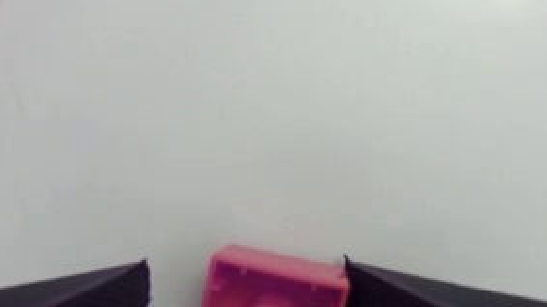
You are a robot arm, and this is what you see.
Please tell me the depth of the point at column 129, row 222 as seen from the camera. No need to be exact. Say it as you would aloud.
Twelve centimetres
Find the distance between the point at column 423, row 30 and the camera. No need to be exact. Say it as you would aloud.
Eleven centimetres
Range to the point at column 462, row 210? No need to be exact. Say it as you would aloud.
Eleven centimetres
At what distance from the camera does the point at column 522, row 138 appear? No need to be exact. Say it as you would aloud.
Eleven centimetres
